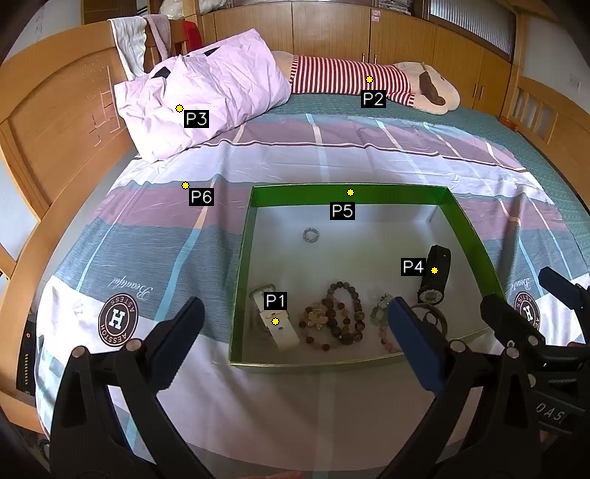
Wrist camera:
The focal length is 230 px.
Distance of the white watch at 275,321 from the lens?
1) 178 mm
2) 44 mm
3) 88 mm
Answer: 1
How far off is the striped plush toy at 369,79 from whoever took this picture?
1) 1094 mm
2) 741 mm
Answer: 2
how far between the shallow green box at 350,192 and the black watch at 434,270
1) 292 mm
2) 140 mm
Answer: 2
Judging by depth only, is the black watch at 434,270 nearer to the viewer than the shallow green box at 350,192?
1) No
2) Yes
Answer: 2
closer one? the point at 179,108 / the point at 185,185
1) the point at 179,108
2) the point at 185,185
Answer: 2
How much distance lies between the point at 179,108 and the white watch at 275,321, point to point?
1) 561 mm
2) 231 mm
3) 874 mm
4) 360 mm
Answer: 1
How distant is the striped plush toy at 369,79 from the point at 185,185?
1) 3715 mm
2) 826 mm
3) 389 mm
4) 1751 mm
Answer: 2
